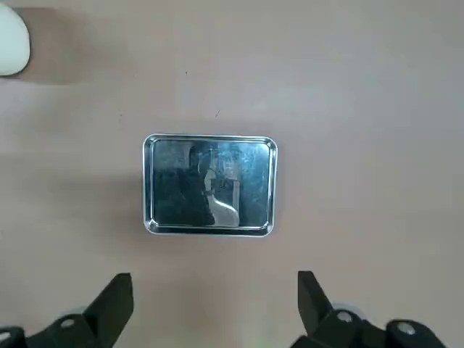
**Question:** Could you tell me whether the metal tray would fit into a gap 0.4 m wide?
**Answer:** Yep.

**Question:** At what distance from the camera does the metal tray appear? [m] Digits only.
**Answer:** 0.575

